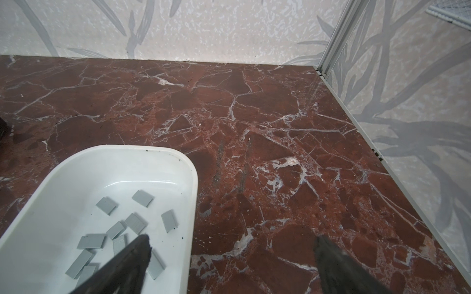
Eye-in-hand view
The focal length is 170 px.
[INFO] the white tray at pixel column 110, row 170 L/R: left
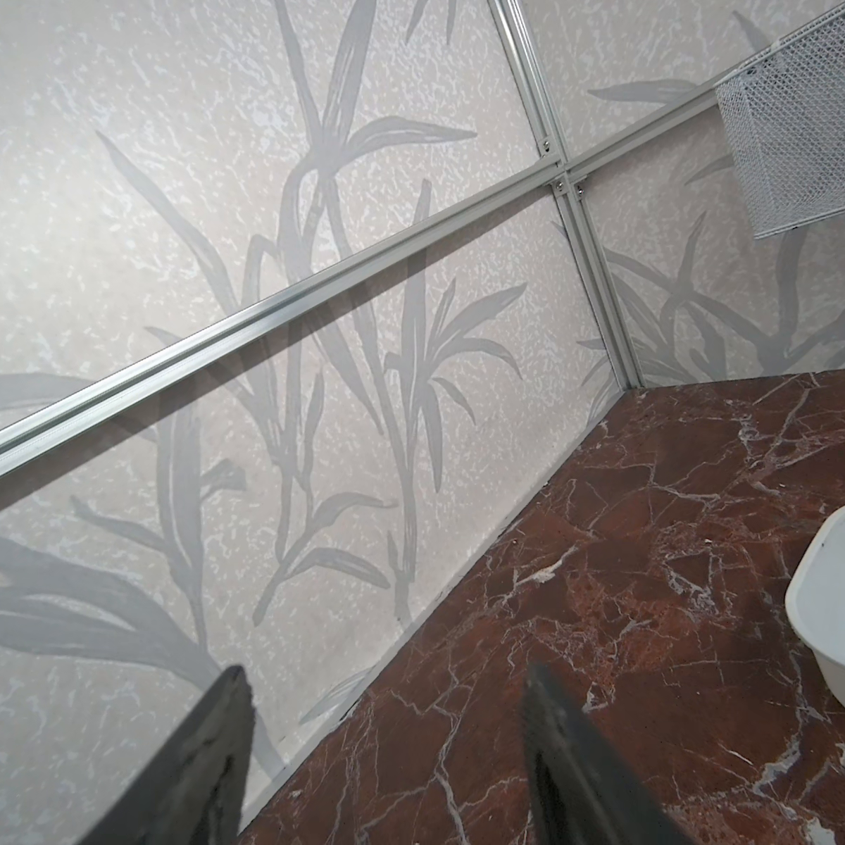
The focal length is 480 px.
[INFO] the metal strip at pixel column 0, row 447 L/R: left
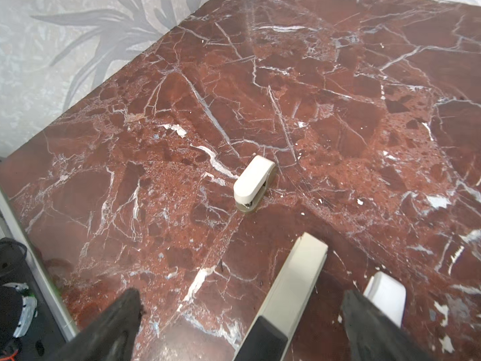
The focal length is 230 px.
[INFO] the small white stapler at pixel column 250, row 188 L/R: right
